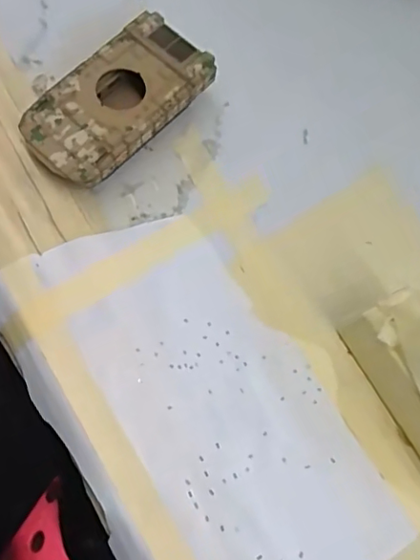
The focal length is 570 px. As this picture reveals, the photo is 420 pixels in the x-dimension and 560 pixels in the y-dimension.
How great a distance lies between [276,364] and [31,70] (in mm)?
203

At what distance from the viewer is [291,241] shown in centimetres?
28.7

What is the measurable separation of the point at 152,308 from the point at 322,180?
114 mm

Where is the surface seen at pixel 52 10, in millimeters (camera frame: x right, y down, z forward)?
(-91, -156, 316)

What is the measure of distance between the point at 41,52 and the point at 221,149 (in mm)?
116

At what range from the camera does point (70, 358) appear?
0.828 feet

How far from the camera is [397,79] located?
0.335 m

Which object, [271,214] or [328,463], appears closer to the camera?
[328,463]

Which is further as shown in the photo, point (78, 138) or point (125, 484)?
point (78, 138)

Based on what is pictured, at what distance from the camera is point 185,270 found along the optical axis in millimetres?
273

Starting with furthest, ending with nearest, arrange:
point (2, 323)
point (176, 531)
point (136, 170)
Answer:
point (136, 170)
point (2, 323)
point (176, 531)

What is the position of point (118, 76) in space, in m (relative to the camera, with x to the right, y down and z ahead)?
(-0.047, -0.104, 0.284)

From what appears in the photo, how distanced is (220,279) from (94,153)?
0.085m

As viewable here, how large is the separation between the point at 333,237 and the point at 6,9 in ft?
0.730

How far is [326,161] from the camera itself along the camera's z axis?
30.7cm

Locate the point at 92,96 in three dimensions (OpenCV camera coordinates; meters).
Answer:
(-0.059, -0.091, 0.275)

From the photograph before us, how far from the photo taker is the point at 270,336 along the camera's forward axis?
270 mm

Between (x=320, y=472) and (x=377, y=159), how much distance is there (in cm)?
16.4

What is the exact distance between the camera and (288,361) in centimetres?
26.7

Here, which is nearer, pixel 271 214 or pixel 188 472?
pixel 188 472

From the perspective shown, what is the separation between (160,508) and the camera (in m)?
0.239

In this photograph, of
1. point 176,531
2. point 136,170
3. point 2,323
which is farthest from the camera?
point 136,170

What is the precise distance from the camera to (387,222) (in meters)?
0.299
